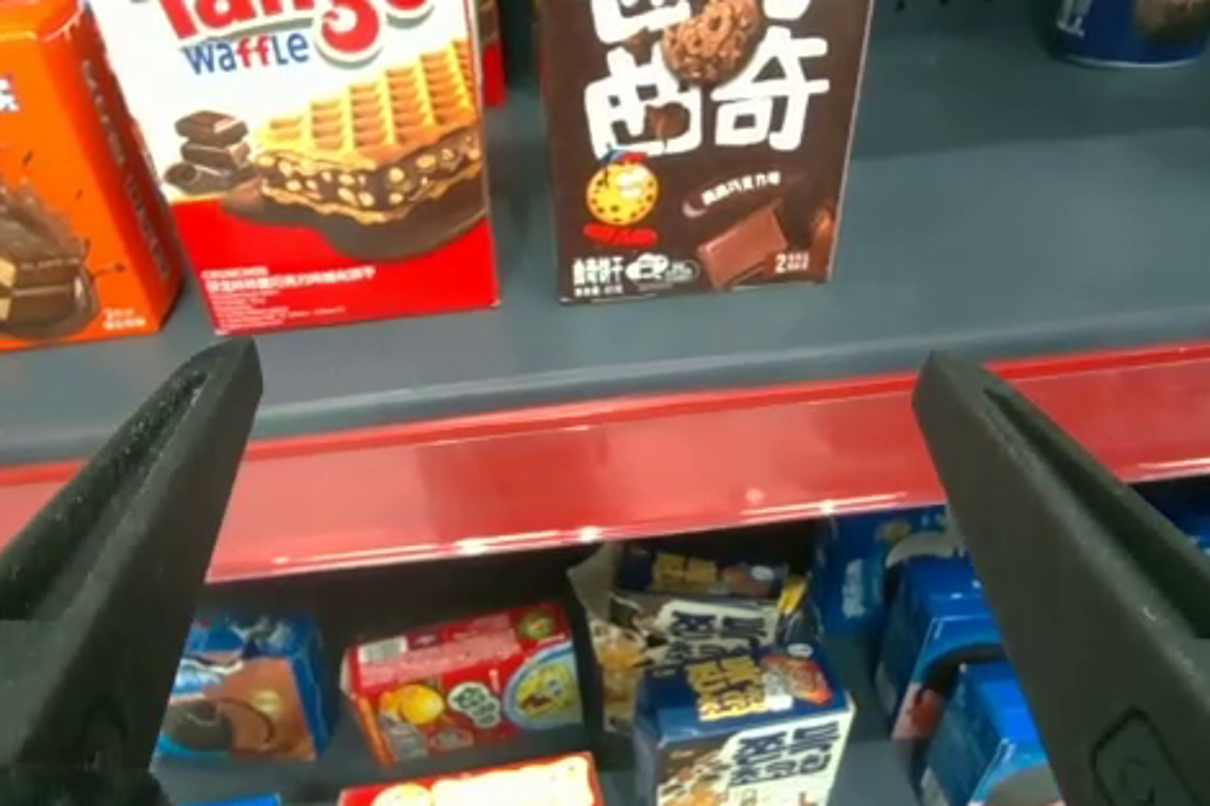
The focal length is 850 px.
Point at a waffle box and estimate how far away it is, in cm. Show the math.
Pixel: (302, 117)
Opposite edges: (148, 142), (482, 117)
Apparent span = √((482 - 148)² + (142 - 117)²) = 335 px
Physical span ≈ 9.7 cm
Depth = focal length · physical span / apparent span = 850 · 9.7 / 335 = 24.6 cm
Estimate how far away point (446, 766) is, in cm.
61.8
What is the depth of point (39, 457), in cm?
26.2
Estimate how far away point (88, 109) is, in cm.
25.0
